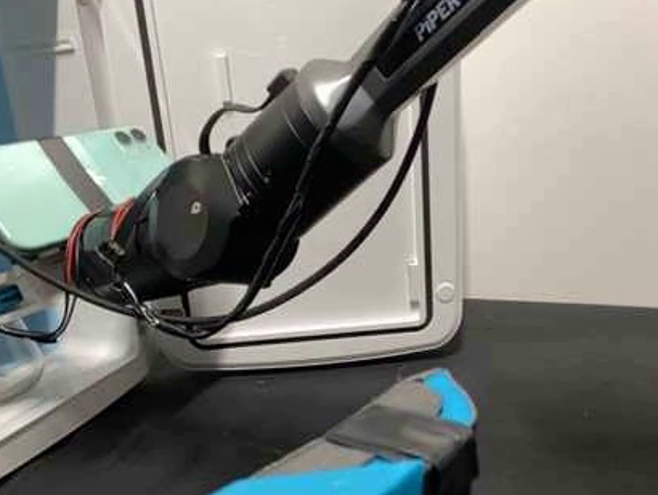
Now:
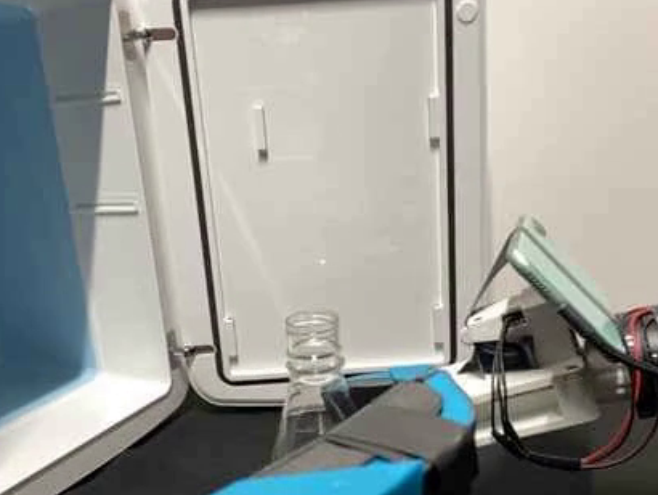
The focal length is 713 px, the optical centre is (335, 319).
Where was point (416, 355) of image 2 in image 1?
[391, 315]
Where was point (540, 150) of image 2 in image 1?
[513, 102]
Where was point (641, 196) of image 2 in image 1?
[615, 149]
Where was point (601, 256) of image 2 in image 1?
[575, 211]
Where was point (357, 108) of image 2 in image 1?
[325, 56]
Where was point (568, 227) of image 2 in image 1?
[543, 182]
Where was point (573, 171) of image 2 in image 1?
[547, 123]
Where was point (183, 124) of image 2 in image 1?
[142, 74]
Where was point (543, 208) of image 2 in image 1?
[517, 162]
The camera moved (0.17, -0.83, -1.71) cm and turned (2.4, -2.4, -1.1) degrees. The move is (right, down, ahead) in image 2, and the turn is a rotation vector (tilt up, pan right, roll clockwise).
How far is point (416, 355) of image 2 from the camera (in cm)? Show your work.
Same point in image 1: (391, 315)
Lens distortion: small
Without the rotation = (391, 315) rotated by (-2.4, 2.4, 1.1) degrees = (421, 346)
Disparity in y = 346 - 355 = -9 px, too small to triangulate
Estimated depth ≈ 64.2 cm
